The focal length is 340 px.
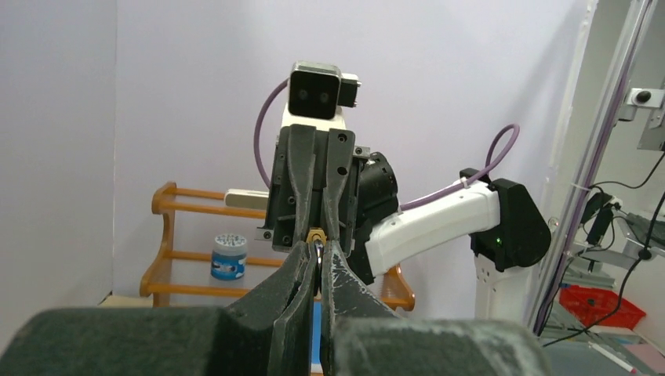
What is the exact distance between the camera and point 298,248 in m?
0.128

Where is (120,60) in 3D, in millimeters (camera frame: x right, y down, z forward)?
(-448, -269, 688)

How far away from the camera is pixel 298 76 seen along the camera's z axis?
273mm

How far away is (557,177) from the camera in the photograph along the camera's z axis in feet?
2.787

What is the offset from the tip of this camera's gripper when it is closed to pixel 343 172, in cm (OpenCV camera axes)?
(1.2, -3.9, 10.3)

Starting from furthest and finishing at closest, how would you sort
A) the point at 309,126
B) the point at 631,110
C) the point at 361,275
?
the point at 631,110, the point at 361,275, the point at 309,126

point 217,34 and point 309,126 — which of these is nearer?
point 309,126

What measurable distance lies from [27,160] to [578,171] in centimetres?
104.9

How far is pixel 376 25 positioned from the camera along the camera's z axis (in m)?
0.724

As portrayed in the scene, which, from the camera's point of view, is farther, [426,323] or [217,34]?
[217,34]

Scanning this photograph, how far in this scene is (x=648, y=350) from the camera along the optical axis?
7.651 feet

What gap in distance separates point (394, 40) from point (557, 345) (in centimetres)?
85.4

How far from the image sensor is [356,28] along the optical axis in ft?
2.364

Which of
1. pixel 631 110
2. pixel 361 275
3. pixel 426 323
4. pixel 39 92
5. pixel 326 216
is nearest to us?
pixel 426 323

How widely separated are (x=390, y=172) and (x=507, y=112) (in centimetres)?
58.3

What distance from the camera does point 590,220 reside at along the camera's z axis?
129.7cm

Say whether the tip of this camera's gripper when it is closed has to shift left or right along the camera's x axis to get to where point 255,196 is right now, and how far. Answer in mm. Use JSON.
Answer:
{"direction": "left", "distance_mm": 144}

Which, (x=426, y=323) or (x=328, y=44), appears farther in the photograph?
(x=328, y=44)

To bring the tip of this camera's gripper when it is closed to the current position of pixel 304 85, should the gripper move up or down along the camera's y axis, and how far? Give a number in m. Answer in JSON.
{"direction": "up", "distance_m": 0.112}

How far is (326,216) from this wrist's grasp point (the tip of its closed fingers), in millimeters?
57

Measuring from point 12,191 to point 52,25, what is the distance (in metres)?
0.260

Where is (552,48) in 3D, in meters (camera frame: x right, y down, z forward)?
(0.500, -0.331, 0.776)

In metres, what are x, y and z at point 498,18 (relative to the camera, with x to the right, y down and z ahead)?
(0.360, -0.387, 0.747)

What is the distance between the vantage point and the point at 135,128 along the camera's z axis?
0.722 metres

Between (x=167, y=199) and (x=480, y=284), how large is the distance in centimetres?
53.0

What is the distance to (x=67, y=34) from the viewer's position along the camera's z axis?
54.7 centimetres

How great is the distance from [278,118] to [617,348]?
104.3 centimetres
